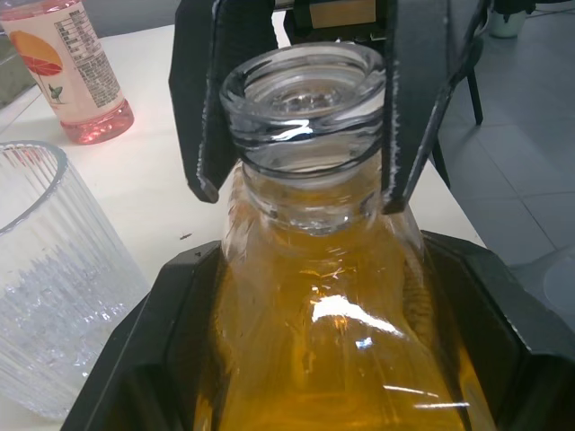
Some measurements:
- farther from camera (the point at (455,256) vs the point at (77,39)): point at (77,39)
- closer one (the point at (49,230), the point at (395,384)): point at (395,384)
- the point at (371,295) or the point at (44,60) farther away: point at (44,60)
- the point at (49,230) to the point at (371,295) dist (cm): 9.2
- estimated depth of the point at (329,228) (cm): 7.5
- the point at (44,60) / the point at (455,256) distance (cm): 32.4
- straight-line distance the point at (329,228) to the point at (395,384) (cm): 3.2
